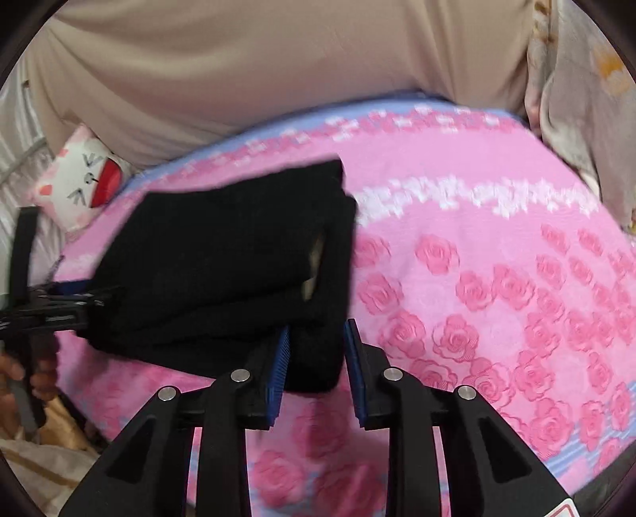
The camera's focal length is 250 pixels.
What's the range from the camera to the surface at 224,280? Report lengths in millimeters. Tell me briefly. The depth of the surface at 224,280 is 144 millimeters.
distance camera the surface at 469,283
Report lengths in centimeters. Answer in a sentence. The surface at 469,283 has a depth from the camera of 13.2 centimeters.
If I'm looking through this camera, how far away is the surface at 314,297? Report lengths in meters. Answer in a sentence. The surface at 314,297 appears at a camera distance of 0.141 meters.
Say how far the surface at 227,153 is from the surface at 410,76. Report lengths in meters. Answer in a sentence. The actual distance between the surface at 227,153 and the surface at 410,76 is close to 0.404 meters.
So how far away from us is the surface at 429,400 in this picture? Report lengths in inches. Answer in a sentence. The range from the camera to the surface at 429,400 is 2.4 inches.
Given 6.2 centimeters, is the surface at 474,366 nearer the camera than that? no
